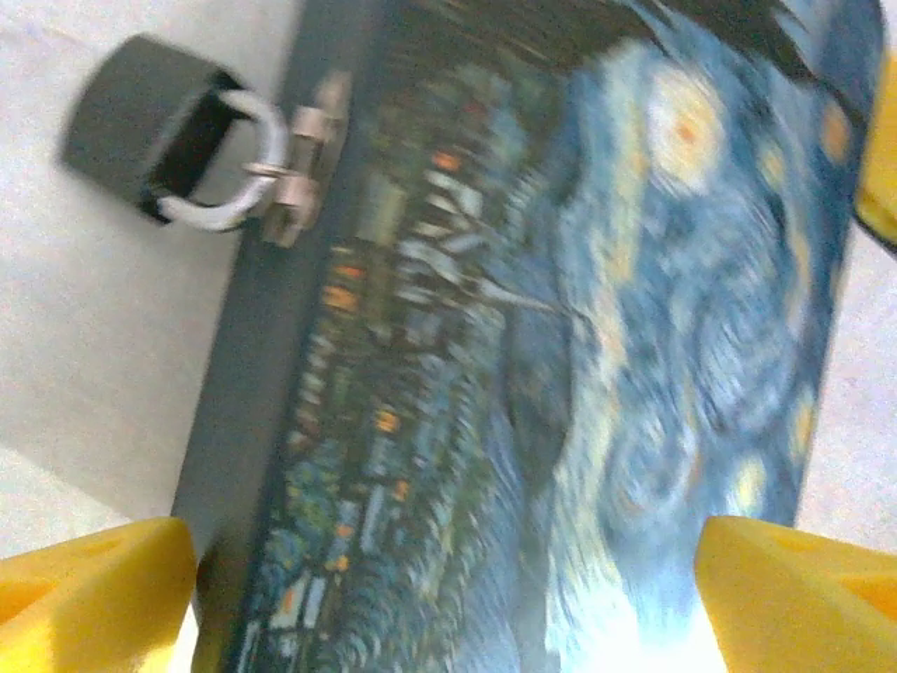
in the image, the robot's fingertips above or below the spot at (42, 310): below
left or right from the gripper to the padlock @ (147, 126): left
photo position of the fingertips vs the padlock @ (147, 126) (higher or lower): lower
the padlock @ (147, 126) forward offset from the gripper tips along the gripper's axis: 3.6 cm
